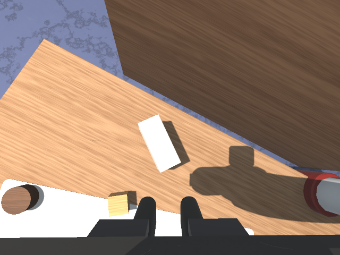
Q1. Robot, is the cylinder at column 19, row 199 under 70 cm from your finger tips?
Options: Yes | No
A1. Yes

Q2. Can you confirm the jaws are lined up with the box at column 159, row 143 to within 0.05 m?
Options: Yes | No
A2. Yes

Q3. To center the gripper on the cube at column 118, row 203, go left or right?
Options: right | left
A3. left

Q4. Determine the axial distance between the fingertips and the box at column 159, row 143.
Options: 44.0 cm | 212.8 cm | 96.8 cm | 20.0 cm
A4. 20.0 cm

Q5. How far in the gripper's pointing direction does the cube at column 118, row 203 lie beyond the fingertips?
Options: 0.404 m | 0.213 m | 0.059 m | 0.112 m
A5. 0.213 m

